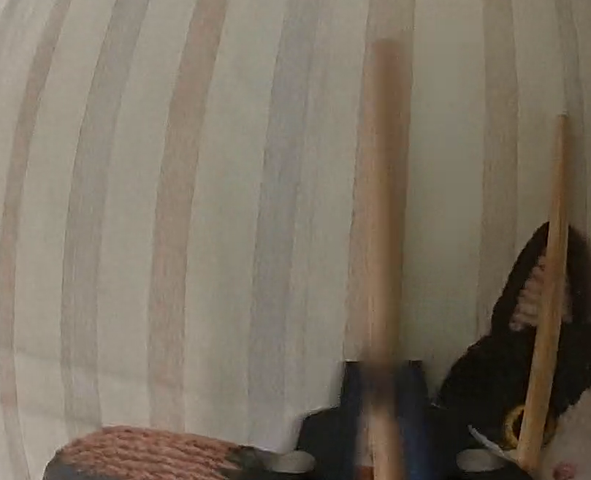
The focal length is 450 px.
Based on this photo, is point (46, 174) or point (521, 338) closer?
point (521, 338)

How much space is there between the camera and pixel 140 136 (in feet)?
0.482

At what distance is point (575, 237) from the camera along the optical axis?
124mm

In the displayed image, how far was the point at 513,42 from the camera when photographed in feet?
0.431

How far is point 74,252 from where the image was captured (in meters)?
0.147

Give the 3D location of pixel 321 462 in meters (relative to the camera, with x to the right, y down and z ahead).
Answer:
(0.004, 0.042, 0.079)

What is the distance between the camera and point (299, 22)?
143 mm

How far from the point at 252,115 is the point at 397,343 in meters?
0.085

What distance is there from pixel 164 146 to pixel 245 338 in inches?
2.70

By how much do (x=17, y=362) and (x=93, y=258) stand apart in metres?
0.057

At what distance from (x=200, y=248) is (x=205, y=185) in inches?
0.79

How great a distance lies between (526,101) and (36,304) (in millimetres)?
188

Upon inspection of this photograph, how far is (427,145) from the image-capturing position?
13.4cm

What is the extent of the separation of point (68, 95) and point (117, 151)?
0.124 ft

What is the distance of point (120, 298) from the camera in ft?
0.469

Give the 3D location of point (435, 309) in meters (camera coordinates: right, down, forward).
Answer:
(0.042, 0.021, 0.130)

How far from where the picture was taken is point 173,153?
5.69 inches

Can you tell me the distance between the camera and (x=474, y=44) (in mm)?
133

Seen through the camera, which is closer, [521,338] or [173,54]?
[521,338]

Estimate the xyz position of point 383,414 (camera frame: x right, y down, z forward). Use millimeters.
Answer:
(24, 51, 121)
